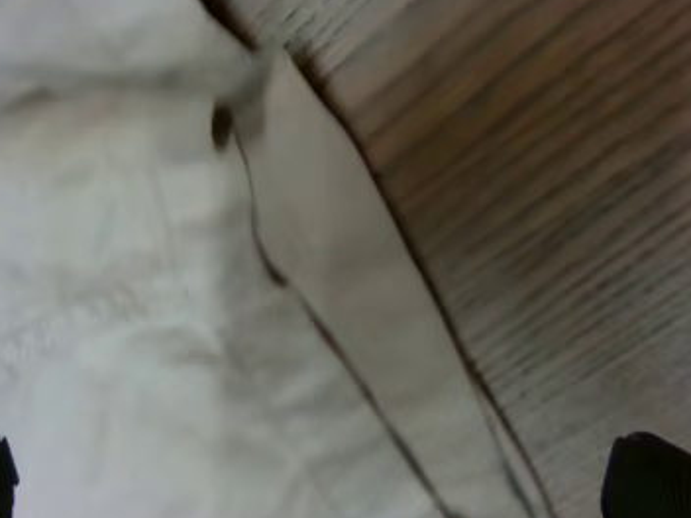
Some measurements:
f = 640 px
What's the camera's distance to pixel (597, 287)?
Answer:
17.7 centimeters
How long would a straight line from pixel (597, 287) to pixel (195, 179) be?
Answer:
11.5 centimeters
Estimate the camera's range to pixel (214, 122).
Answer:
17.3 centimeters
Are the camera and pixel (36, 22) separated by more than 30 centimeters? Answer yes or no.
Answer:
no
Which of pixel (326, 320) and pixel (197, 24) is the camera farther from?
Answer:
pixel (326, 320)
